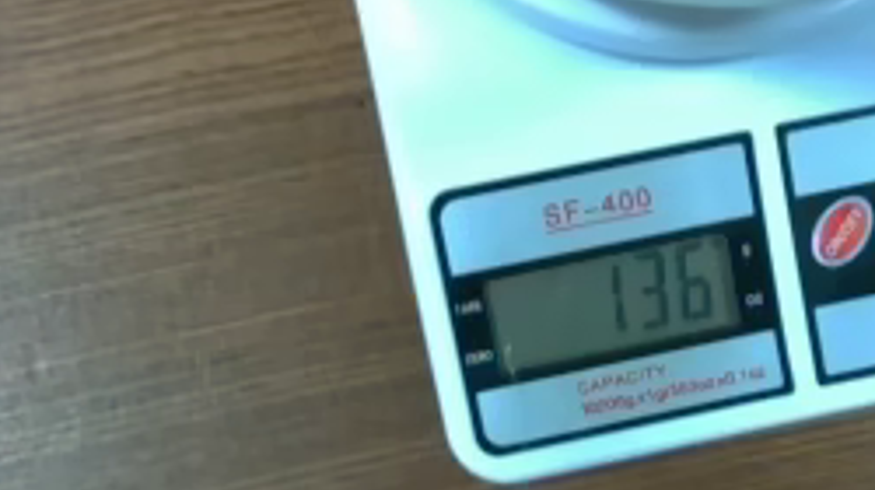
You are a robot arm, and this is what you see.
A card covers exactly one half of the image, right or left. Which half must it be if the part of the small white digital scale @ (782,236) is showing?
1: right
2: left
2
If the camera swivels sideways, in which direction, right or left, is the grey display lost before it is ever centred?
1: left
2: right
1
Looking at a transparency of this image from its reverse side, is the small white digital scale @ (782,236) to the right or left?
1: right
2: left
2
